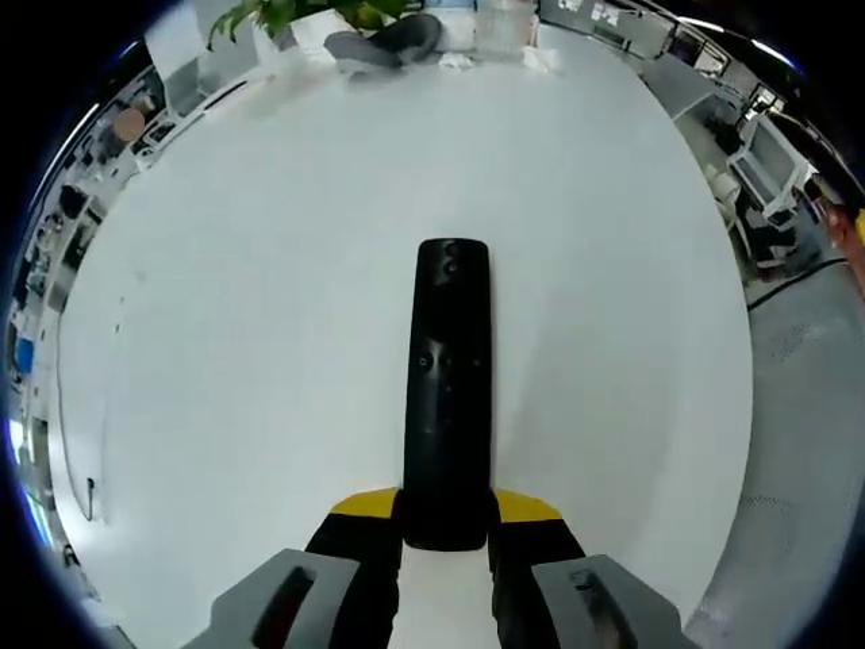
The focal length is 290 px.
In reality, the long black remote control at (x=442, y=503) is 3.4 cm wide.
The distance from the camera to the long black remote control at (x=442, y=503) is 10.0 cm.
